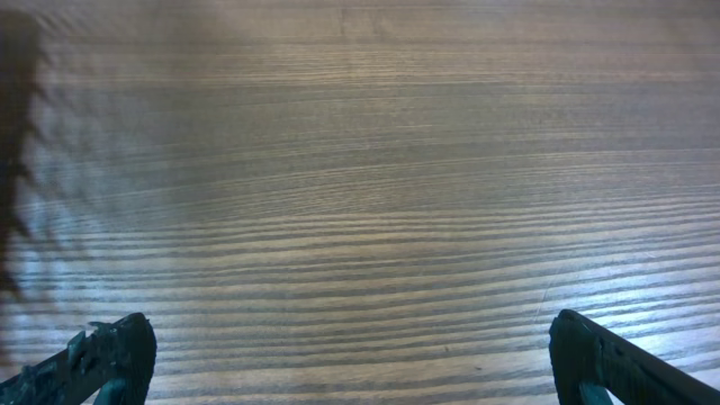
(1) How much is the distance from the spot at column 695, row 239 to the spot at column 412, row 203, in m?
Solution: approximately 0.216 meters
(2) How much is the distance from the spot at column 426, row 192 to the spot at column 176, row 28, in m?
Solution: approximately 0.255 meters
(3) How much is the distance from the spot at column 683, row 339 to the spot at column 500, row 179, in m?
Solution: approximately 0.152 meters
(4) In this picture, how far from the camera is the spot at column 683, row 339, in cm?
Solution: approximately 23.1 centimeters
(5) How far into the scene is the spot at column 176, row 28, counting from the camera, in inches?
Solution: approximately 12.2 inches
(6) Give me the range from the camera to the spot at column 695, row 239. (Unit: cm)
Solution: approximately 27.0 centimeters
